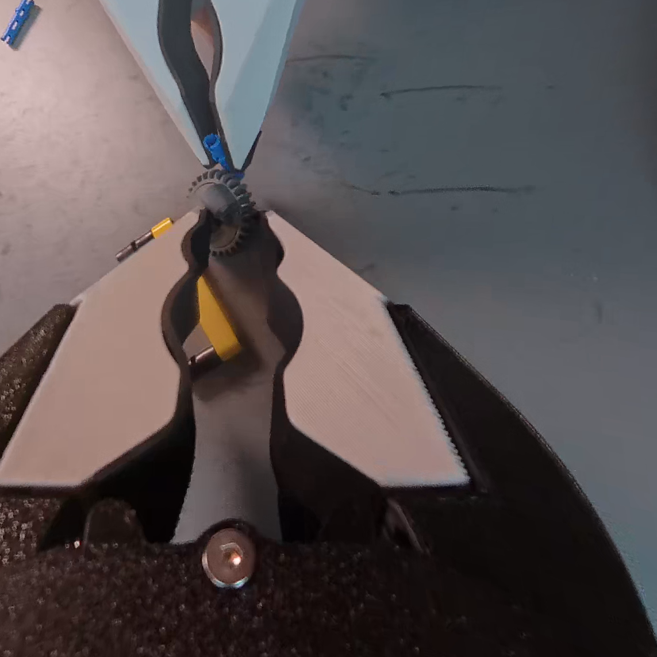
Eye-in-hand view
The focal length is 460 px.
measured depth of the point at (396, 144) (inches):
6.2
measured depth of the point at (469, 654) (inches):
2.1
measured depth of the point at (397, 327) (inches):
3.8
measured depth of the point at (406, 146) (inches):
6.2
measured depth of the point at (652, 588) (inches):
5.5
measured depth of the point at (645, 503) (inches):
5.6
